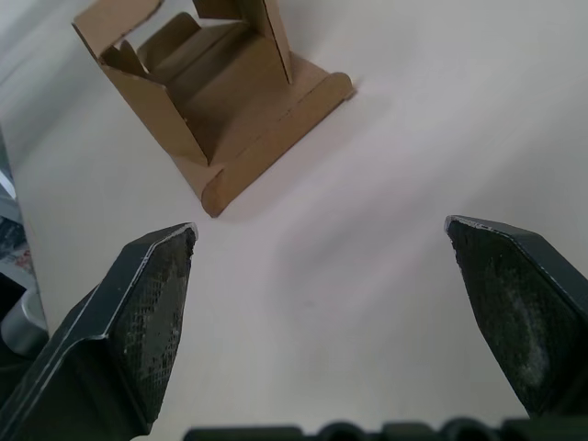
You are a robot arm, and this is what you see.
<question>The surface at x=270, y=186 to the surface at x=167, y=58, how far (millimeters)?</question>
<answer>165 millimeters.</answer>
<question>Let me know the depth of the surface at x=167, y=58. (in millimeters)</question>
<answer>274 millimeters.</answer>
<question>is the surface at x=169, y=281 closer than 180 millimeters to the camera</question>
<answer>Yes.</answer>
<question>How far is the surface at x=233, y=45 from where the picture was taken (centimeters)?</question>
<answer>24.5 centimeters.</answer>
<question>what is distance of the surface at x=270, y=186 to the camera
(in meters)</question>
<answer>0.182 meters.</answer>
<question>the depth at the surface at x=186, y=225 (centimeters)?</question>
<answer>10.1 centimeters.</answer>
